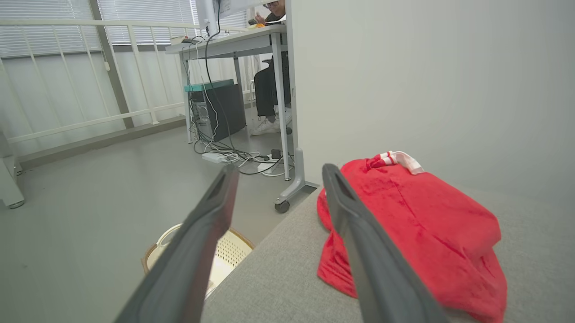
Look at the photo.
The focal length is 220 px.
farther one between the spot at pixel column 105, row 148 and the spot at pixel column 476, row 52: The spot at pixel column 105, row 148
more distant of the spot at pixel column 52, row 221 / the spot at pixel column 104, row 157: The spot at pixel column 104, row 157
the spot at pixel column 105, row 148 distance from the spot at pixel column 122, row 87: 685 mm
camera-to-spot at pixel column 249, row 268 distance: 297 mm
